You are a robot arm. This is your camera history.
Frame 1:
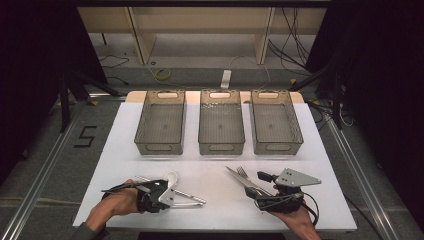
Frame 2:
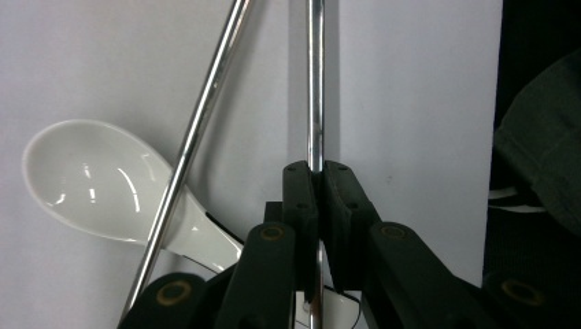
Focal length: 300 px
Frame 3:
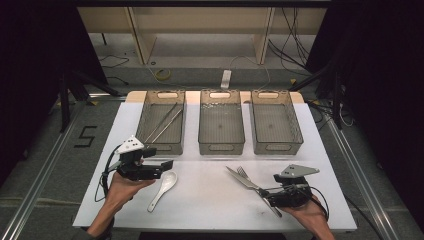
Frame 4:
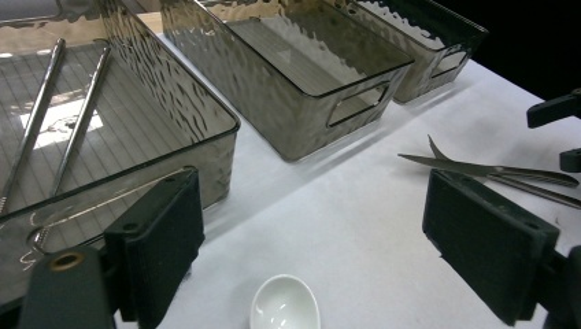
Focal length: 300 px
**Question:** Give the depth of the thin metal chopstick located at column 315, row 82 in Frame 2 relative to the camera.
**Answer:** 11.0 cm.

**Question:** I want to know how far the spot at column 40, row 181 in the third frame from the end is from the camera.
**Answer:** 10.9 cm.

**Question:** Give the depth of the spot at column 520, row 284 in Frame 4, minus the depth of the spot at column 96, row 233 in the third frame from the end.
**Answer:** -5.0 cm.

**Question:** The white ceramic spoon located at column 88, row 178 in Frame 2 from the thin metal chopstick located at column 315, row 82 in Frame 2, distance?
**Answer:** 9.6 cm.

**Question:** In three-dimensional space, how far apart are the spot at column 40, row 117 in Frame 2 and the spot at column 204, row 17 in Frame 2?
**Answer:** 8.7 cm.

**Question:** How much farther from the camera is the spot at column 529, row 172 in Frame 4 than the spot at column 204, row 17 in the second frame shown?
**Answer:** 20.9 cm.

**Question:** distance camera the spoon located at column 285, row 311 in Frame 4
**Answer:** 18.5 cm.

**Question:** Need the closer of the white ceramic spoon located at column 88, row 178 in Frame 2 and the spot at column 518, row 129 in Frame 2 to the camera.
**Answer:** The white ceramic spoon located at column 88, row 178 in Frame 2.

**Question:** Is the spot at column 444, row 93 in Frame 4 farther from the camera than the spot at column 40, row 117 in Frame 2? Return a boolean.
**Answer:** True

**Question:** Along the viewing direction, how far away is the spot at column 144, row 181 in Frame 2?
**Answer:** 12.0 cm.

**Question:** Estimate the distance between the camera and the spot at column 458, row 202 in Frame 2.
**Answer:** 10.7 cm.

